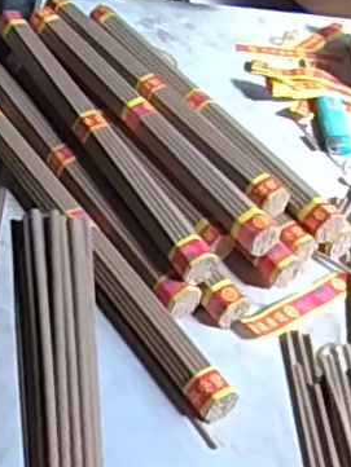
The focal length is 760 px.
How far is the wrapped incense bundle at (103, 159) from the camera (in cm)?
57.8
